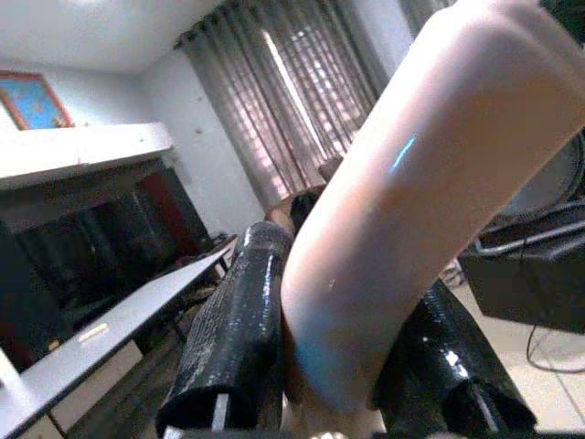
### Which one is less deep in the scene, the spot at pixel 314,406 or the spot at pixel 522,240?
The spot at pixel 314,406

### Which one is less deep in the scene, the spot at pixel 540,349 or the spot at pixel 236,262?
The spot at pixel 236,262

### Which one is less deep in the scene, the spot at pixel 536,347 or the spot at pixel 361,345?
The spot at pixel 361,345

### Taking depth into account, what's the distance between the spot at pixel 361,345 and the spot at pixel 536,347?
52.4 inches

### Could you estimate how far the spot at pixel 299,397 is from the camera?
2.6 inches

